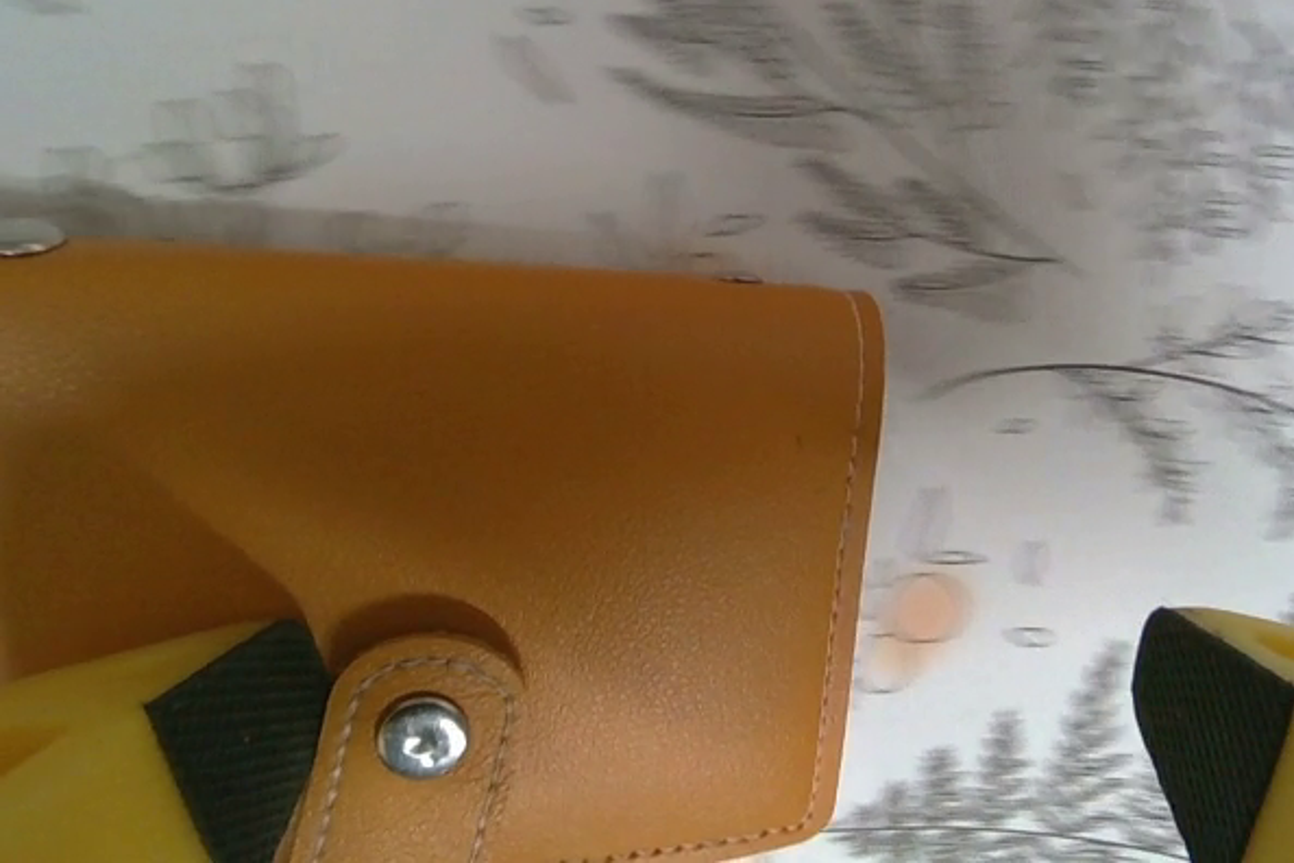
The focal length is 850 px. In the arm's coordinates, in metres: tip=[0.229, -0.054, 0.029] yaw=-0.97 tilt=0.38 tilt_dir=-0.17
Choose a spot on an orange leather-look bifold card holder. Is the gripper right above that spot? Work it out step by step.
Orange leather-look bifold card holder: at (550, 502)
Spot straight below the gripper: (702, 616)
Gap right in the picture ≈ -0.018 m
Gap up in the picture ≈ 0.016 m
Picture right, in the arm's axes = (cos(yaw), sin(yaw)) = (cos(-0.97), sin(-0.97)) = (0.565, -0.825)
Picture up, in the arm's axes = (-sin(yaw), cos(yaw)) = (0.825, 0.565)
Move = gap right × picture right + gap up × picture up = -0.018 × (0.565, -0.825) + 0.016 × (0.825, 0.565) = (0.003, 0.024) m
Goal = tip + move = (0.229, -0.054) + (0.003, 0.024) = (0.232, -0.030) m
Length of the move = √(0.003² + 0.024²) = 0.024 m
Lined up (within 0.02 m)? 0.024 ≥ 0.02, so no
